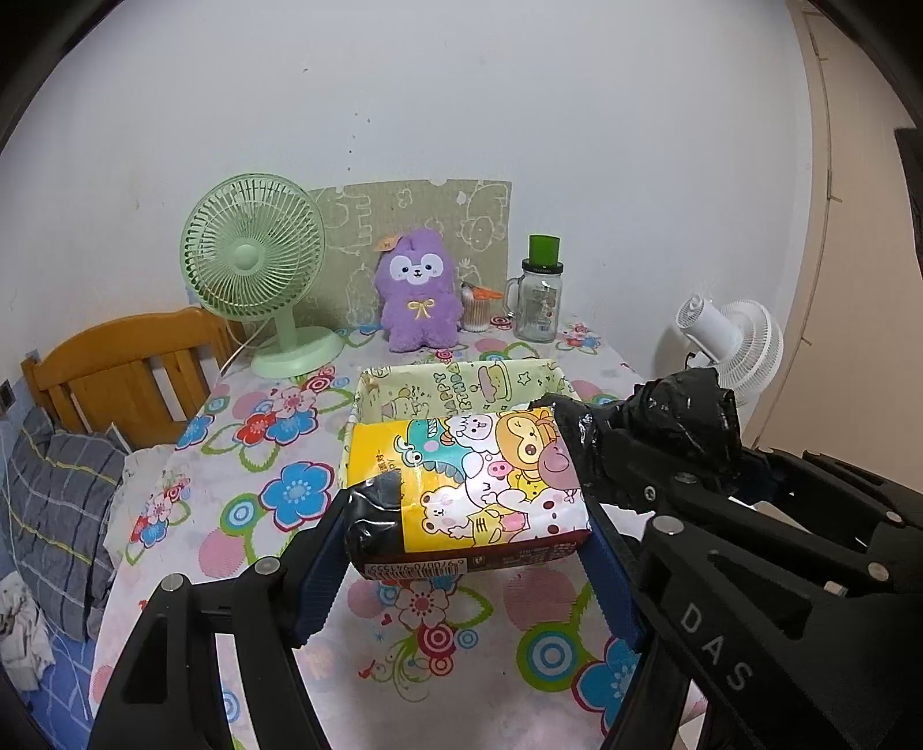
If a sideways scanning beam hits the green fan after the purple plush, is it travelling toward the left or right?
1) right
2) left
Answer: 2
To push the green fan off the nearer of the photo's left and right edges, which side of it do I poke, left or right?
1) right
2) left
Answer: 1
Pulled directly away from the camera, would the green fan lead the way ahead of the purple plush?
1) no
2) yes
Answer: 1
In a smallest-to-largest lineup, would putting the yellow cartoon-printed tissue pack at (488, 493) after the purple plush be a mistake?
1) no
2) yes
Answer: 2
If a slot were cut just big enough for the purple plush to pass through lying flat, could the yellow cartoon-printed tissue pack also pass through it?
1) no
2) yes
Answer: 2
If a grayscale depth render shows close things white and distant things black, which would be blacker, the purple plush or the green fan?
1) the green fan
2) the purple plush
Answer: 2
